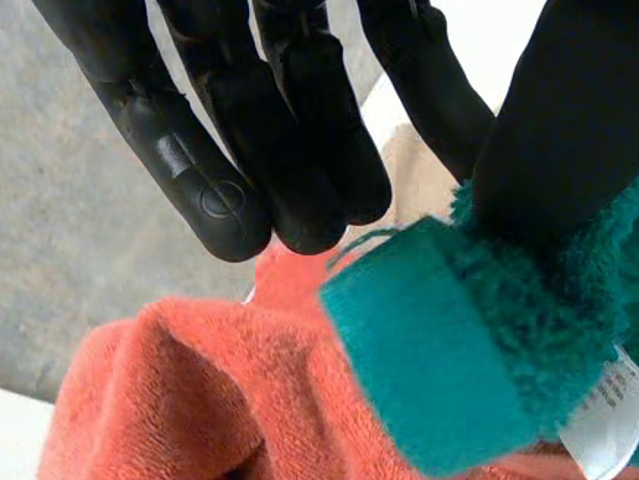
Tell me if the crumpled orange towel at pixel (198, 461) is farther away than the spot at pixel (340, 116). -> Yes
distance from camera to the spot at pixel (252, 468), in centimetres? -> Looks like 25.5cm.
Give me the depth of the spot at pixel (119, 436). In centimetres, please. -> Roughly 20.0cm.
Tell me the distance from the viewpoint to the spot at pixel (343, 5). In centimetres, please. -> Looks like 55.6cm.
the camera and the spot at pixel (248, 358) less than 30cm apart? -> Yes
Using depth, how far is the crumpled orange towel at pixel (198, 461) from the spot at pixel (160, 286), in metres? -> Estimated: 0.373m.
